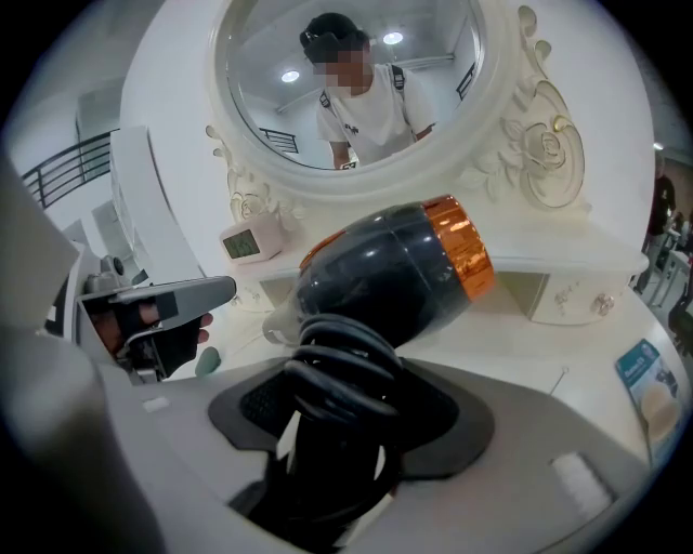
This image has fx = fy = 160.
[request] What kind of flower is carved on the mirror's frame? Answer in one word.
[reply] Rose
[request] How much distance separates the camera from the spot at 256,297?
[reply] around 27.9 centimeters
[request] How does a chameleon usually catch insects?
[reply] A chameleon catches insects by shooting out its long, sticky tongue.
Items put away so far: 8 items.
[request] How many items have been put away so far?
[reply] So far, 8 items have been put away.
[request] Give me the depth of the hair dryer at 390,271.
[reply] around 7.5 centimeters
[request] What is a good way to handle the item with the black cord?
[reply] Grip it firmly and keep the cord wrapped.
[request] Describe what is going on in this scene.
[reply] A gripper is at a white vanity table, with a dark appliance that has a shiny copper-coloured end and a coiled black cord right in front of it. Behind it are a small pink digital clock and an ornate mirror reflecting a person in a white T-shirt and a dark cap. Railings and parts of a larger room show at the edges.
